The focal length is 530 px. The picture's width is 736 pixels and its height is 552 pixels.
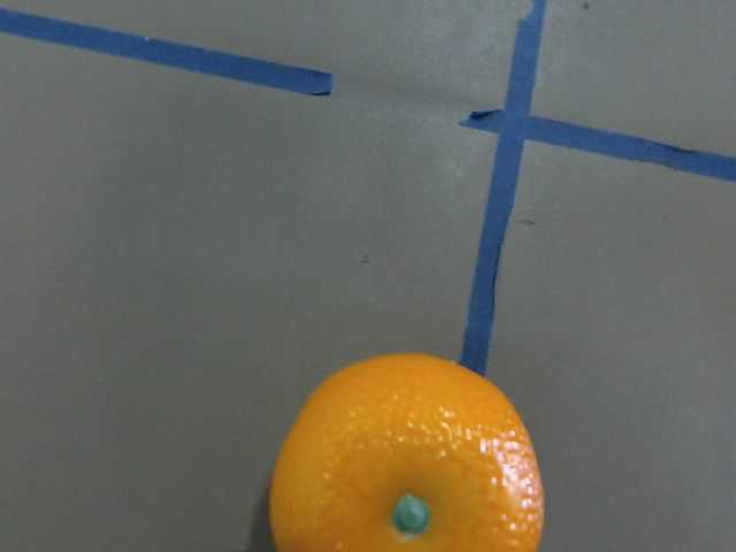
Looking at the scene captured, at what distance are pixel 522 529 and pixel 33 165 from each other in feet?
0.698

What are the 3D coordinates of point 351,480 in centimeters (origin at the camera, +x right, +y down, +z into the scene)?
(-0.5, 5.7, 14.8)

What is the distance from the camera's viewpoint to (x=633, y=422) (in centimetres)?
19.5

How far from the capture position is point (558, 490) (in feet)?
0.622

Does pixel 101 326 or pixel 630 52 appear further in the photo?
pixel 630 52

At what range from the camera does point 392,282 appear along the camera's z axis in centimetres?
20.0

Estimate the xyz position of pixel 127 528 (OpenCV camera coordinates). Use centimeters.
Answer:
(-8.4, 8.8, 18.3)

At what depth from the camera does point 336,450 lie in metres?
0.153

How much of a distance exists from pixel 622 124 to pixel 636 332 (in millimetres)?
84

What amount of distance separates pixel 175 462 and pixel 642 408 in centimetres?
17.0

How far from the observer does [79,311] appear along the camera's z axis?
7.66 inches

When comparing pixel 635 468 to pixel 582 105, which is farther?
pixel 582 105

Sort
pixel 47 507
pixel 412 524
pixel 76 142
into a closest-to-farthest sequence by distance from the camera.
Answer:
pixel 412 524, pixel 47 507, pixel 76 142

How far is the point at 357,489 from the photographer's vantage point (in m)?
0.147

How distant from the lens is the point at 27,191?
201 millimetres

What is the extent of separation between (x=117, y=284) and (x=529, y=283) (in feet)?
0.504

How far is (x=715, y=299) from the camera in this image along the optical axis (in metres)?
0.204

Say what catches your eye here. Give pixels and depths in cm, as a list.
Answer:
- orange [408, 454]: 14.7 cm
